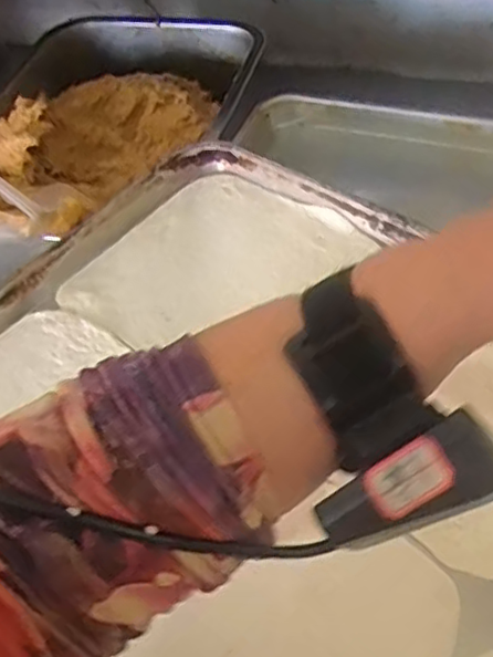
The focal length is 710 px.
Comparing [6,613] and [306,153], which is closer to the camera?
[6,613]

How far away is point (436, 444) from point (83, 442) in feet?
0.398

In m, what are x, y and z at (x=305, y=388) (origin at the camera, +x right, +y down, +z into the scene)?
(0.021, 0.021, 0.251)

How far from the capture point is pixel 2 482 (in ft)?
0.834

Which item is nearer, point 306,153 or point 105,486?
point 105,486

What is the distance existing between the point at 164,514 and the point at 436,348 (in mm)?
109

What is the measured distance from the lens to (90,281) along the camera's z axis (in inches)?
21.98

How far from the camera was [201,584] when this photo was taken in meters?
0.270

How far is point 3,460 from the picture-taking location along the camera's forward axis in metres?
0.256

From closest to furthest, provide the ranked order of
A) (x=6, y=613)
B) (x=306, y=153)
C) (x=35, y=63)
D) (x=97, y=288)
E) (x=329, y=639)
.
(x=6, y=613) → (x=329, y=639) → (x=97, y=288) → (x=306, y=153) → (x=35, y=63)

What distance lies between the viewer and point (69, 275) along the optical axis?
572 millimetres

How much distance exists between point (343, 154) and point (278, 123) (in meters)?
0.072

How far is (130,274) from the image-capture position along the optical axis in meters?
0.557

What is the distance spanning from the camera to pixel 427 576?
1.205ft

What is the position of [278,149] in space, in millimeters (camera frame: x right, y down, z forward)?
(31, -168, 668)

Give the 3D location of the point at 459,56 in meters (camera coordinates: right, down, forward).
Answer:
(0.295, -0.377, 0.956)

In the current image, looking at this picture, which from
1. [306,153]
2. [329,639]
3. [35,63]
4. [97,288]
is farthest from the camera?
[35,63]

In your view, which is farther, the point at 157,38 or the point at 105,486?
the point at 157,38

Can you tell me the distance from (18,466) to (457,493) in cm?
15.2

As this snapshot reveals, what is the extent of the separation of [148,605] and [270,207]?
37.6 cm

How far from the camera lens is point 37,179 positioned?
0.710 meters

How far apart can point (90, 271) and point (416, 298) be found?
1.233 ft

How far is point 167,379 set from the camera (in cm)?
25.5
